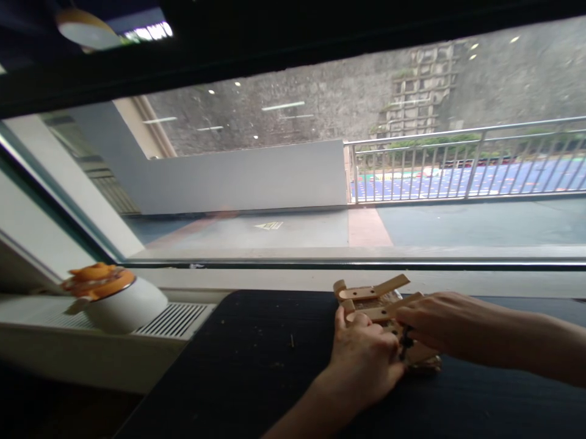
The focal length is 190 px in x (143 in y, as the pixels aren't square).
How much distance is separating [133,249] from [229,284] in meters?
0.62

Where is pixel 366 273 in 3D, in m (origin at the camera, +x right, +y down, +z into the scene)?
(0.205, 0.199, 0.508)

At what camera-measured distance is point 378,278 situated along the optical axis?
46.0 cm

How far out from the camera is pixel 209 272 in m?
0.67

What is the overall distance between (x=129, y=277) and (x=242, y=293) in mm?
248

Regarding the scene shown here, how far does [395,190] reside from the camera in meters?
2.58

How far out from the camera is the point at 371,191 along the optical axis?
2.68m

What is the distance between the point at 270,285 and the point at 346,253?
0.909 ft

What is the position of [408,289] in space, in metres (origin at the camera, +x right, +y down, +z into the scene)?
(0.280, 0.223, 0.428)

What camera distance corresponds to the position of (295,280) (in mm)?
533

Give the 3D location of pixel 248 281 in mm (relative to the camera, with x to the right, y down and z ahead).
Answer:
(-122, 236, 574)

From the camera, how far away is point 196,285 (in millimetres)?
623

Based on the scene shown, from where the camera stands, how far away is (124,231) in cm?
90.2

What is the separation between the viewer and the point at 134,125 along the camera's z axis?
286.4 centimetres

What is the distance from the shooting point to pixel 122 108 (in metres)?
2.63
